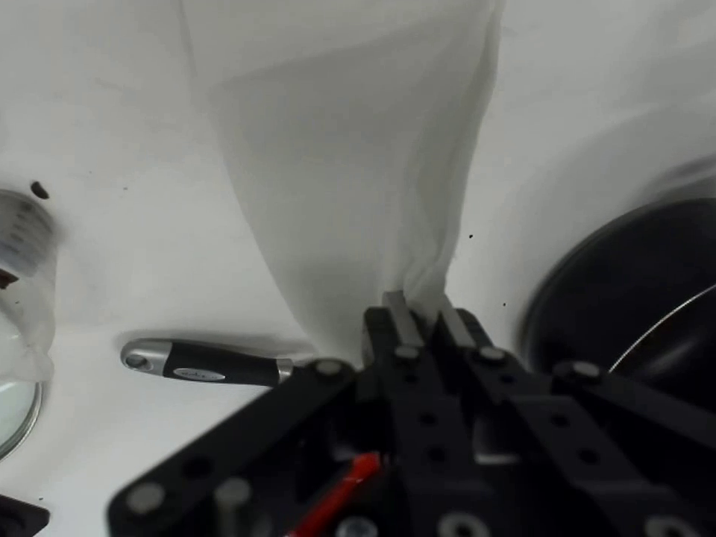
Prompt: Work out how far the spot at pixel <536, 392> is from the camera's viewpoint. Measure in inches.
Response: 4.6 inches

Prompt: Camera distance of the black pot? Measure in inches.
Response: 18.2 inches

